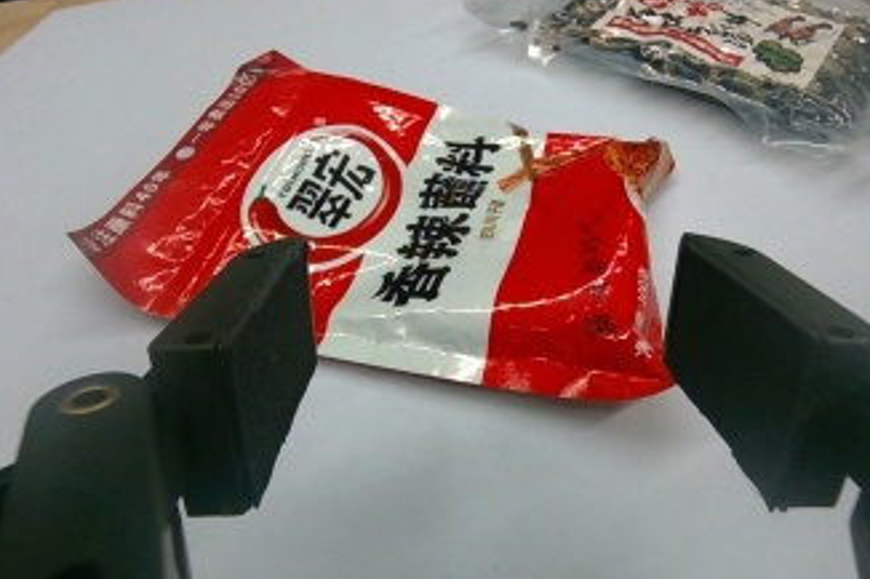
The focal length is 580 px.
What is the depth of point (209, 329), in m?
0.077
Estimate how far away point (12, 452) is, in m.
0.176
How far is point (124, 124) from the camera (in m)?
0.288
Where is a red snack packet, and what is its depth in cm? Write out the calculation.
Pixel: (471, 220)
Edges: (153, 170), (653, 285)
Apparent span = sqrt((653 - 153)^2 + (285 - 170)^2) = 513 px
True span: about 20.7 cm
Distance = focal length * true span / apparent span = 580 * 20.7 / 513 = 23.4 cm
